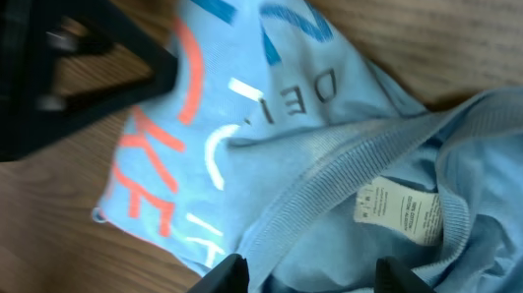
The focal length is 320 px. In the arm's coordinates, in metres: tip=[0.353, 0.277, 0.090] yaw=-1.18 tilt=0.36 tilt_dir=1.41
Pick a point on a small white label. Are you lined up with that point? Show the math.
Small white label: pixel (395, 206)
Where the gripper would land: (363, 176)
Offset right in the picture ≈ 0.020 m
Offset up in the picture ≈ -0.006 m
Picture right, in the arm's axes = (cos(yaw), sin(yaw)) = (cos(-1.18), sin(-1.18)) = (0.381, -0.925)
Picture up, in the arm's axes = (-sin(yaw), cos(yaw)) = (0.925, 0.381)
Move = offset right × picture right + offset up × picture up = 0.020 × (0.381, -0.925) + (-0.006) × (0.925, 0.381) = (0.002, -0.021) m
Target = tip + move = (0.353, 0.277) + (0.002, -0.021) = (0.355, 0.256) m
Length of the move = √(0.002² + (-0.021)²) = 0.021 m
Lined up (within 0.02 m)? 0.021 ≥ 0.02, so no
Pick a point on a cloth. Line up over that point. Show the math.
Cloth: pixel (284, 123)
Where the gripper would land: (363, 176)
Offset right in the picture ≈ -0.035 m
Offset up in the picture ≈ 0.034 m
Picture right, in the arm's axes = (cos(yaw), sin(yaw)) = (cos(-1.18), sin(-1.18)) = (0.381, -0.925)
Picture up, in the arm's axes = (-sin(yaw), cos(yaw)) = (0.925, 0.381)
Move = offset right × picture right + offset up × picture up = -0.035 × (0.381, -0.925) + 0.034 × (0.925, 0.381) = (0.018, 0.045) m
Target = tip + move = (0.353, 0.277) + (0.018, 0.045) = (0.371, 0.322) m
Length of the move = √(0.018² + 0.045²) = 0.048 m
Already lined up (within 0.02 m)? 0.048 ≥ 0.02, so no
